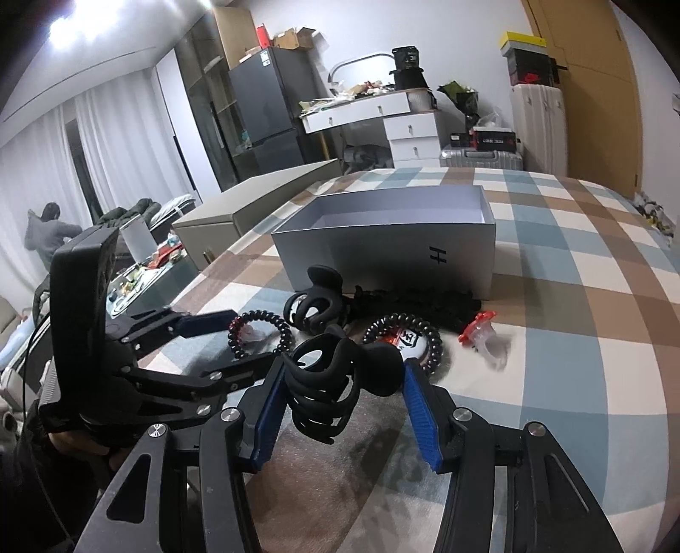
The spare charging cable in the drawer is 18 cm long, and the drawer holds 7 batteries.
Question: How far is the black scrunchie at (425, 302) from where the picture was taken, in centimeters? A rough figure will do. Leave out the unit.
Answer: 18

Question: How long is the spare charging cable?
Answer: 18 cm

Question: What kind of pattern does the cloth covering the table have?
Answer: It has a checked pattern of brown, blue-grey and cream squares.

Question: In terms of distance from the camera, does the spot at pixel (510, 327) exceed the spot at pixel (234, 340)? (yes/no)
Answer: No

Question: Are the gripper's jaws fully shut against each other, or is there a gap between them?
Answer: There is a gap between the jaws, with a black claw-shaped item between them.

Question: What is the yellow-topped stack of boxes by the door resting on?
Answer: It is resting on top of an upright pale suitcase.

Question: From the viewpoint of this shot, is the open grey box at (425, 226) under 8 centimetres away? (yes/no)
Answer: No

